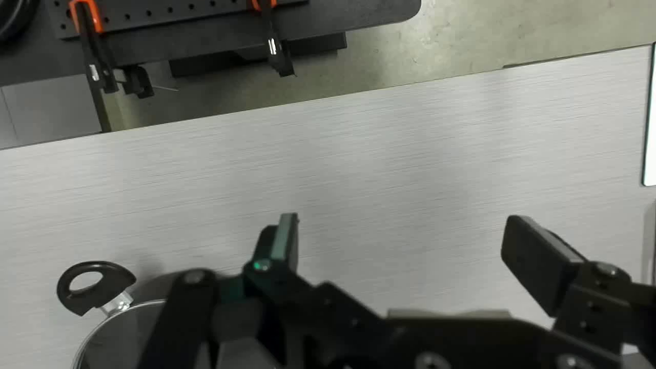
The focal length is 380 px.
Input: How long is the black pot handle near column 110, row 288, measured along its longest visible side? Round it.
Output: I'd say 8 centimeters.
